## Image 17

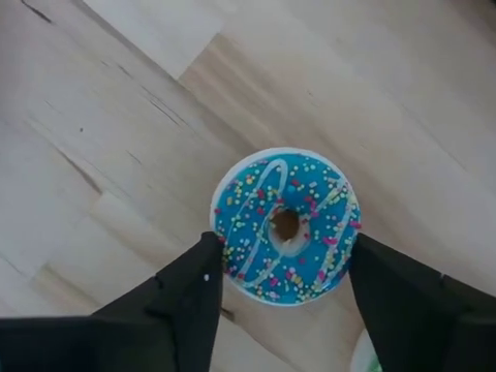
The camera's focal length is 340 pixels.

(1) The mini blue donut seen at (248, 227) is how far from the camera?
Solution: approx. 3.7 inches
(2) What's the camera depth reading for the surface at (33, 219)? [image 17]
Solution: approx. 4.3 inches
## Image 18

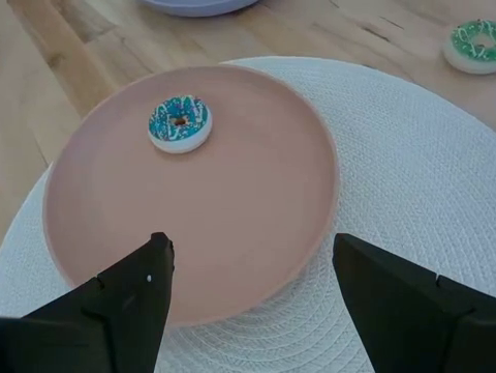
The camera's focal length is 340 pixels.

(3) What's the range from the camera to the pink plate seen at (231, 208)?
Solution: approx. 8.9 inches
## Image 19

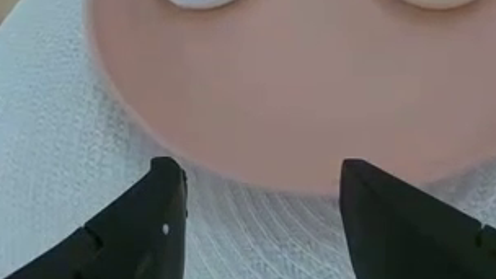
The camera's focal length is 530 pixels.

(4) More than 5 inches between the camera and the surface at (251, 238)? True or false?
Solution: true
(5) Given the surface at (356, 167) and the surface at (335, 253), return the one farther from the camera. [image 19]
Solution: the surface at (335, 253)
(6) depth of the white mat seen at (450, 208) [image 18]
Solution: approx. 8.6 inches
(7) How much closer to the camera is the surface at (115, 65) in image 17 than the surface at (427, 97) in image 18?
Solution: 6.1 inches
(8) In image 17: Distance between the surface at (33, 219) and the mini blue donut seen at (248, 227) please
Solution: approx. 2.8 inches
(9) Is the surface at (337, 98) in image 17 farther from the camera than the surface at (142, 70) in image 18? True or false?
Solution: false
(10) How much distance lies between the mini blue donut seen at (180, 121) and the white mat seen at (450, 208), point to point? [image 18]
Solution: approx. 7.4 inches
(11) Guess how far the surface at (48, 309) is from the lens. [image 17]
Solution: approx. 4.4 inches
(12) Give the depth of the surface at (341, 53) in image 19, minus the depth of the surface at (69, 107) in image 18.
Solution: -3.2 inches
